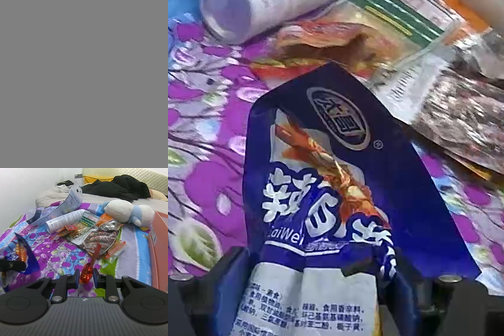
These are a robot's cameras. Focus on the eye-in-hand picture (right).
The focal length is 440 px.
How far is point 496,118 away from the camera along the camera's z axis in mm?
345

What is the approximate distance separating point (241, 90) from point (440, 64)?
0.175 m

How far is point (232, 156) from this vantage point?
0.790 ft

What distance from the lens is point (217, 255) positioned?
0.207m

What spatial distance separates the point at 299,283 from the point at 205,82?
0.642 feet

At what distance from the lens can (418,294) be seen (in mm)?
106

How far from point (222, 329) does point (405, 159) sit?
0.093 meters

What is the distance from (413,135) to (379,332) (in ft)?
0.770

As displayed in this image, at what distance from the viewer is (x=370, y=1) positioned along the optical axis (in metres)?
0.398

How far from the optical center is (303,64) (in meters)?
0.303

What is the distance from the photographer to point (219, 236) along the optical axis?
213 mm

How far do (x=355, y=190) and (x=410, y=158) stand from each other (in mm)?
27

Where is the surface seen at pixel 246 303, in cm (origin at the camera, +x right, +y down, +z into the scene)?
(-2.5, 3.8, 11.8)

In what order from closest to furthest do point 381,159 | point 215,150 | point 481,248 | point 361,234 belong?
point 361,234 → point 381,159 → point 215,150 → point 481,248

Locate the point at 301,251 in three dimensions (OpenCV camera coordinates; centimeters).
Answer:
(-1.0, 2.5, 13.2)

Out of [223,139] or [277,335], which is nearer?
[277,335]

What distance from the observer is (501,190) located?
32.5 centimetres

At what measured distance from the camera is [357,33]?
0.305 metres

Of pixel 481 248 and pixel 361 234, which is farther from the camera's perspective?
pixel 481 248

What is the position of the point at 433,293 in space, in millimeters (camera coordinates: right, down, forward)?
(25, 31, 106)

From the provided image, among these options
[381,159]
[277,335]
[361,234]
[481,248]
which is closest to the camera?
[277,335]

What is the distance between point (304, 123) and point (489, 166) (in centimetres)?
20.0
